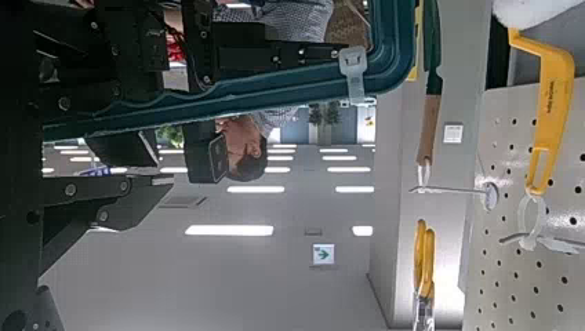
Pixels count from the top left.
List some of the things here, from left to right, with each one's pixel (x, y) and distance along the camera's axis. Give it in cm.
green exit sign: [323, 254], 333.7 cm
yellow plastic tool: [424, 284], 38.5 cm
yellow handled scissors: [424, 294], 39.0 cm
white cable tie: [424, 173], 38.2 cm
brush with wooden handle: [432, 40], 34.1 cm
metal pegboard hook: [489, 193], 38.2 cm
white pegboard: [508, 287], 35.4 cm
white cable tie: [529, 242], 20.8 cm
yellow plastic tool: [558, 66], 18.8 cm

